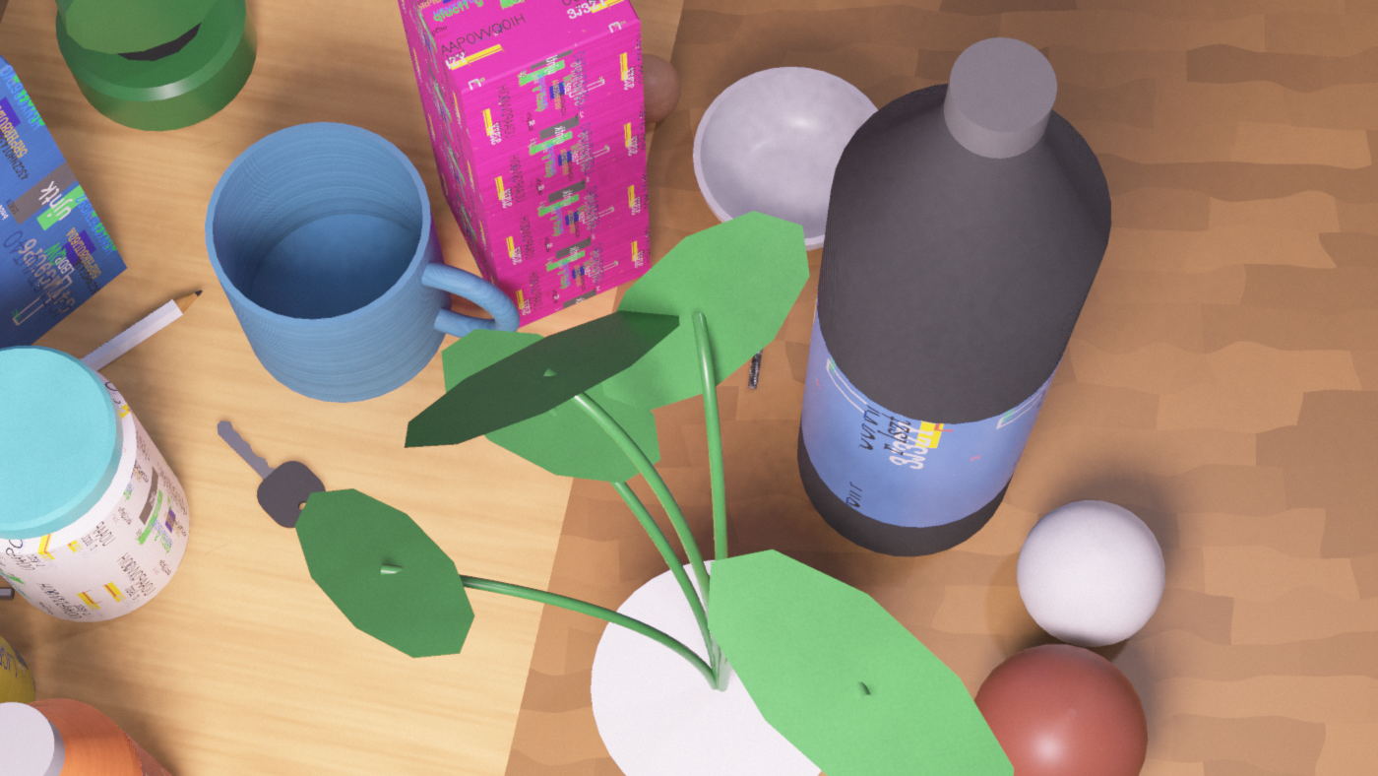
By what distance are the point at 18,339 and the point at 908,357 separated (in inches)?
15.95

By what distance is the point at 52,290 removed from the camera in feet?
2.992

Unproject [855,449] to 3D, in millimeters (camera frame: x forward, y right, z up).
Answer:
(808, 60, -22)

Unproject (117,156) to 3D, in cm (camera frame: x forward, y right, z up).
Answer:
(96.4, -24.6, 10.0)

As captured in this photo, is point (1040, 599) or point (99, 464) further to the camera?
point (1040, 599)

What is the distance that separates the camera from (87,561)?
0.820 meters

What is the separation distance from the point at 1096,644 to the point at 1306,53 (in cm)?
29.8

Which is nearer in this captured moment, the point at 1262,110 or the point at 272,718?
the point at 272,718

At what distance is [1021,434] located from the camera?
0.802 m

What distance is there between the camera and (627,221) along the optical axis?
2.910 ft

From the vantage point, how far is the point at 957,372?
71.1cm

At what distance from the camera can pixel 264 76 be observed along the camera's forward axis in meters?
0.978

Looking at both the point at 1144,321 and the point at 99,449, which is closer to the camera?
the point at 99,449

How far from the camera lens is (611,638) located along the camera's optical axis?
2.629 feet

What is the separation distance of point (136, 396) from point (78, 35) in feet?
0.487

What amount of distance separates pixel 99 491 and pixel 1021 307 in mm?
336

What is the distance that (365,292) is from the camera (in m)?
0.936
